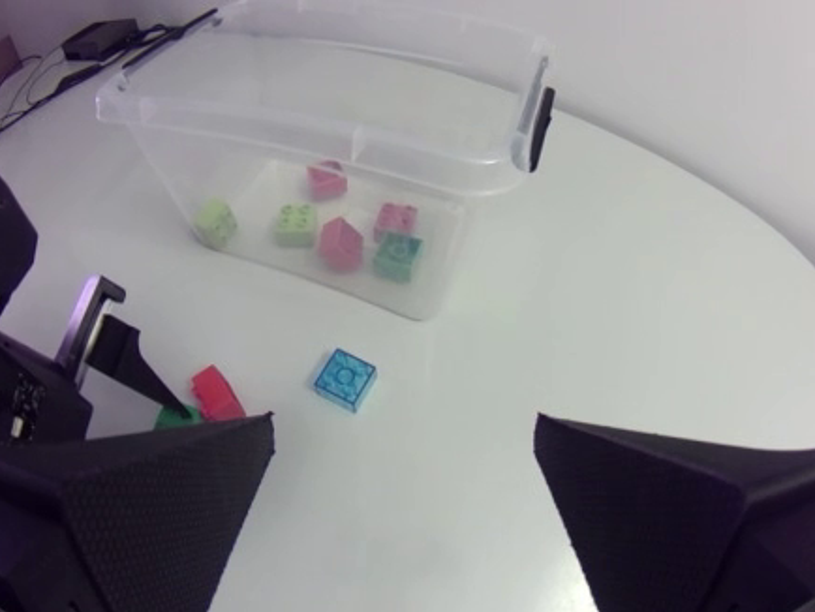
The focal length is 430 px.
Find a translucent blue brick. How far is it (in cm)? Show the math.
Location: (344, 382)
Endpoints: (323, 369), (367, 391)
Size in pixels = √((367 - 323)² + (391 - 369)²) = 49 px
Physical size ≈ 3.3 cm
Distance from the camera = focal length · physical size / size in pixels = 430 · 3.3 / 49 = 29.0 cm
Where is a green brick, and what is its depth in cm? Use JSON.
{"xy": [299, 216], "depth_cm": 26.3}
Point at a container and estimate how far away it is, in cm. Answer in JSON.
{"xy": [399, 77], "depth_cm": 31.4}
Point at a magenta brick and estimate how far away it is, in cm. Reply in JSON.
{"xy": [340, 241], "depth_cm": 27.1}
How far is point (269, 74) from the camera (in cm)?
34.2
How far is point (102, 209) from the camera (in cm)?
38.6
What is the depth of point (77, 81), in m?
0.58
